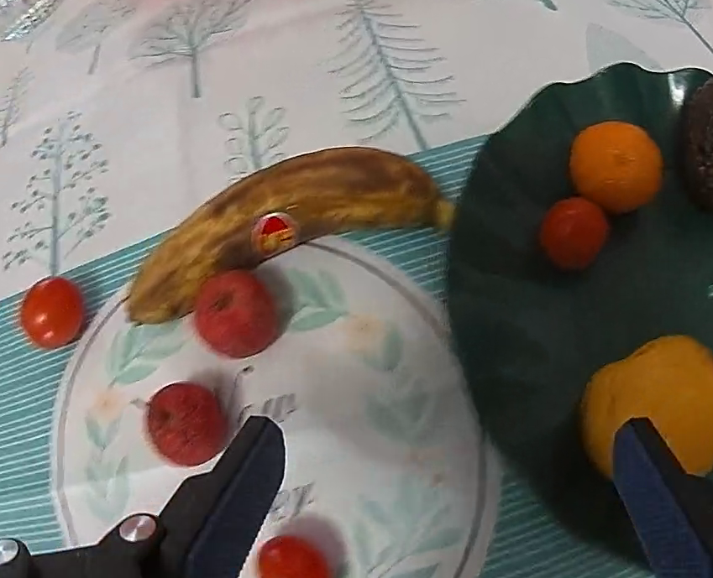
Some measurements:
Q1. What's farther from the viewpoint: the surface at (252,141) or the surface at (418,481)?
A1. The surface at (252,141).

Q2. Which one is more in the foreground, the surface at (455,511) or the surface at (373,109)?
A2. The surface at (455,511).

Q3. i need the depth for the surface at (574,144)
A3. 0.201 m.

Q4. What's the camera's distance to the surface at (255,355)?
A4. 0.208 m.

